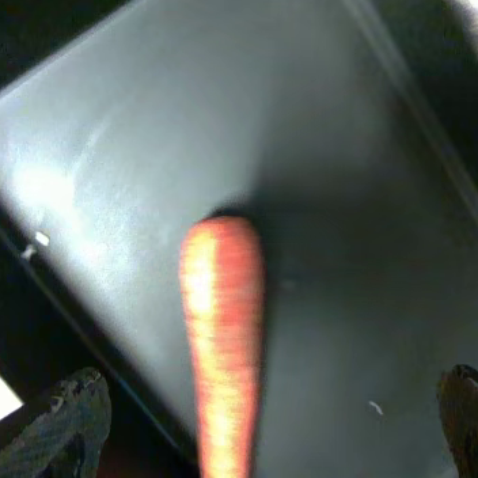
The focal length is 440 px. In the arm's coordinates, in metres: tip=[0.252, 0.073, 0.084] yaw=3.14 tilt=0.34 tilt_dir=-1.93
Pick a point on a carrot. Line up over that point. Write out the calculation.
Carrot: pixel (220, 344)
Where the gripper would land: (244, 298)
Gap right in the image ≈ -0.010 m
Gap up in the image ≈ -0.017 m
Image right, in the arm's axes = (cos(yaw), sin(yaw)) = (cos(3.14), sin(3.14)) = (-1.000, 0.002)
Image up, in the arm's axes = (-sin(yaw), cos(yaw)) = (-0.002, -1.000)
Move = gap right × image right + gap up × image up = -0.010 × (-1.000, 0.002) + (-0.017) × (-0.002, -1.000) = (0.010, 0.017) m
Goal = tip + move = (0.252, 0.073) + (0.010, 0.017) = (0.262, 0.090) m
Distance to move = √(0.010² + 0.017²) = 0.01972 m
Already lined up (within 0.02 m)? 0.01972 < 0.02, so yes
